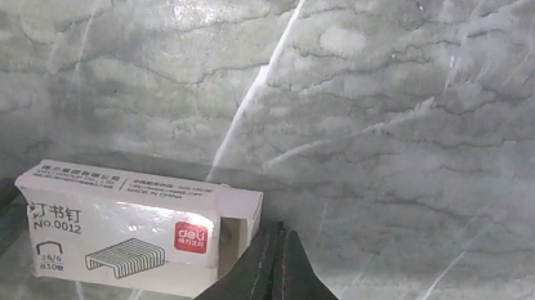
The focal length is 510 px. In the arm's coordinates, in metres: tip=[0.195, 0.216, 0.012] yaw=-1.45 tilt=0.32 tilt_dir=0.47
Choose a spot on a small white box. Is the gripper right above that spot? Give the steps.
Small white box: at (120, 228)
Spot straight below the gripper: (279, 238)
Offset right in the image ≈ -0.040 m
Offset up in the image ≈ 0.014 m
Image right, in the arm's axes = (cos(yaw), sin(yaw)) = (cos(-1.45), sin(-1.45)) = (0.121, -0.993)
Image up, in the arm's axes = (-sin(yaw), cos(yaw)) = (0.993, 0.121)
Move = offset right * image right + offset up * image up = -0.040 * (0.121, -0.993) + 0.014 * (0.993, 0.121) = (0.009, 0.041) m
Target = tip + move = (0.195, 0.216) + (0.009, 0.041) = (0.204, 0.257) m
Length of the move = sqrt(0.009^2 + 0.041^2) = 0.042 m
Lined up (within 0.02 m)? 0.042 >= 0.02, so no
